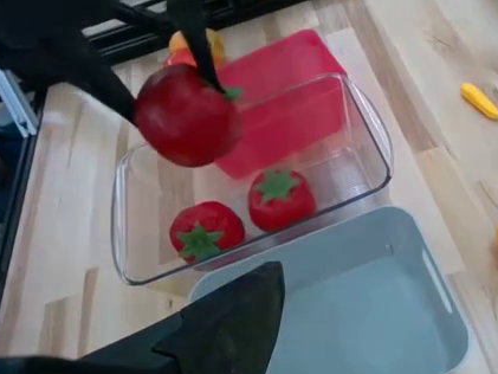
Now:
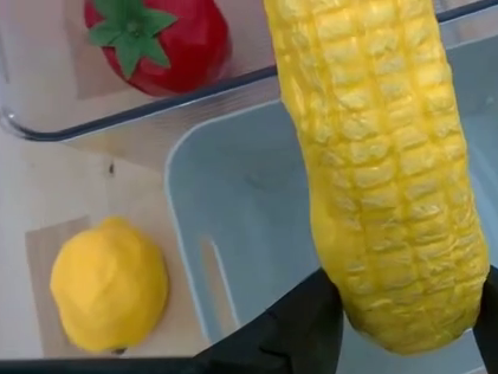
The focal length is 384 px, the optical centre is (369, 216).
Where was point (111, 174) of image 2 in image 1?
[170, 306]
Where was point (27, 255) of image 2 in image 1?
hidden
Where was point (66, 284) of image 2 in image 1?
hidden
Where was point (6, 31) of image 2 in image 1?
[130, 229]
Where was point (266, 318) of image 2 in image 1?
on the gripper
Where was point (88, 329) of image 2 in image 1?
out of view
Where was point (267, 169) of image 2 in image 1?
hidden
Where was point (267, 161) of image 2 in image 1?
hidden
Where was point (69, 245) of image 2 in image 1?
hidden
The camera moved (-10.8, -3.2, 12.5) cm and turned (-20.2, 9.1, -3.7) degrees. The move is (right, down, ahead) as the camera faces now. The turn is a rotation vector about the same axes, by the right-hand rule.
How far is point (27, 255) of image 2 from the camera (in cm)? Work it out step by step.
In image 1: hidden, so can't triangulate
Estimated depth ≈ 22.6 cm
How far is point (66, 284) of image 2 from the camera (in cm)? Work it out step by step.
In image 1: hidden, so can't triangulate
Estimated depth ≈ 18.2 cm
